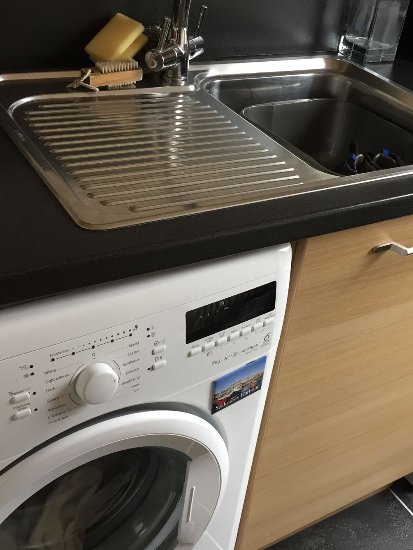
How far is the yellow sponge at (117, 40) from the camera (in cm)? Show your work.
Opposite edges: (133, 19), (93, 61)
Actual size ≈ 10.4 cm
Apparent size = √((133 − 93)² + (61 − 19)²) = 58 px
Focal length ≈ 610 px
Depth = focal length × actual size ÷ apparent size = 610 × 10.4 ÷ 58 = 109.4 cm
